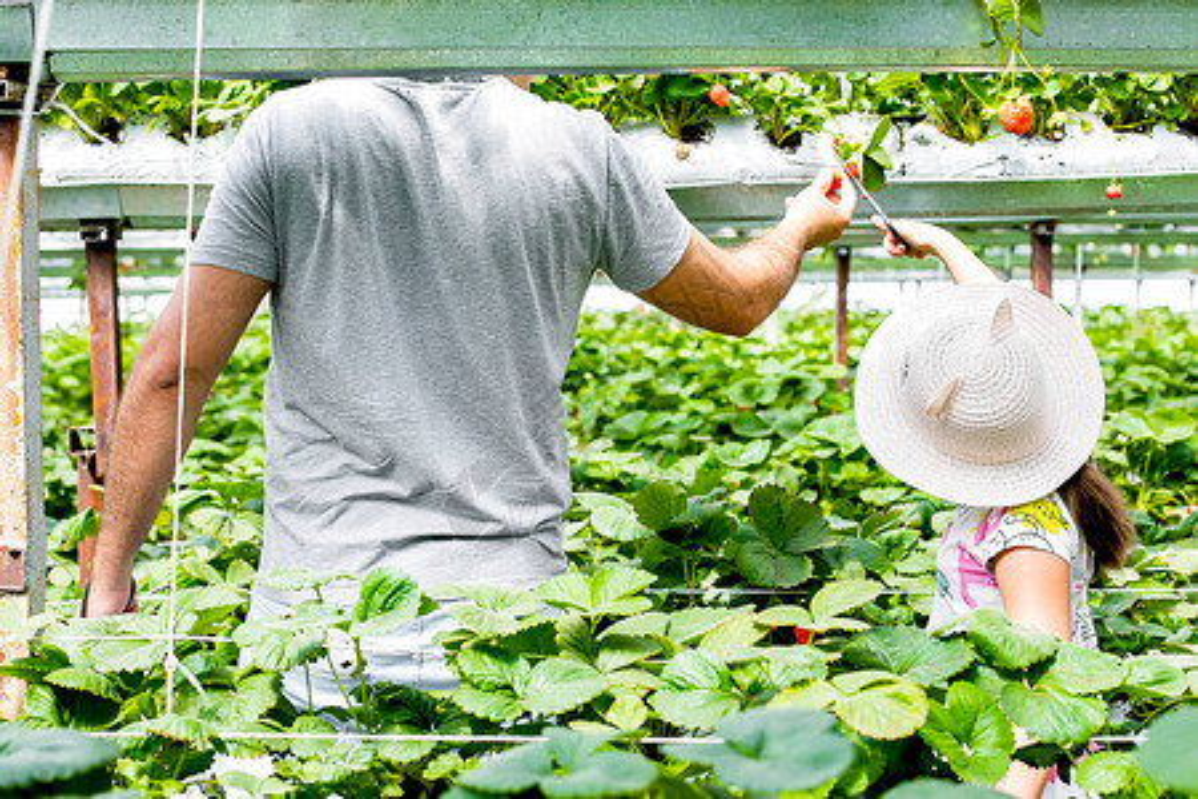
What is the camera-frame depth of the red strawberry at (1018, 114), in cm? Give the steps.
Edge pixels: (1017, 98), (1017, 136)
Actual span across the view ≈ 7.3 cm
Span in pixels = 136 - 98 = 38 px
Focal length ≈ 1320 px
Depth = focal length * actual span / span in pixels = 1320 * 7.3 / 38 = 253.6 cm
